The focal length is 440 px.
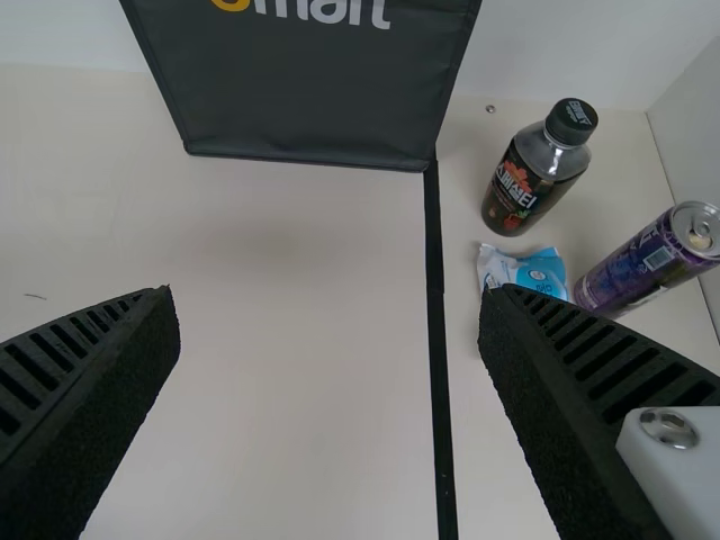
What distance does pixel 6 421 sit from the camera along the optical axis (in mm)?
69

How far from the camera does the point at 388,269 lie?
18.82 inches

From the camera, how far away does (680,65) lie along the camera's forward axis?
1.788 ft

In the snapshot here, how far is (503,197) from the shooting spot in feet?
1.509

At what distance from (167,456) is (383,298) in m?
0.248

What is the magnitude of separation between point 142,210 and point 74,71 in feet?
0.787

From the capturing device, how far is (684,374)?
72mm

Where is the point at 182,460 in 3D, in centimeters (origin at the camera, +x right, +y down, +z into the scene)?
(-15.6, 16.8, 38.5)

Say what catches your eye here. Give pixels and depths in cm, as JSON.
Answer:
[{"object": "purple can", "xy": [635, 273], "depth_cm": 39.7}, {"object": "dark capped bottle", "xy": [523, 186], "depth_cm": 42.6}]

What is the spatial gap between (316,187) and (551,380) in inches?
18.09

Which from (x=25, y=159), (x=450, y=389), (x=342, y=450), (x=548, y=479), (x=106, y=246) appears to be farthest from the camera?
(x=25, y=159)

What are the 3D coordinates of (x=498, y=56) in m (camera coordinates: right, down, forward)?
(0.171, -0.264, 0.544)

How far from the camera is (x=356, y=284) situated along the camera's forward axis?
46.8 centimetres

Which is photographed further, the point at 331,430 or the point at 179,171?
the point at 179,171

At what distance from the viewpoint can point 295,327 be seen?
443 mm

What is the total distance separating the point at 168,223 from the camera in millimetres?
480

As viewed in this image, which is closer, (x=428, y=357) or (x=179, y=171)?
(x=428, y=357)

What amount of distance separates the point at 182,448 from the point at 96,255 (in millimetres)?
221
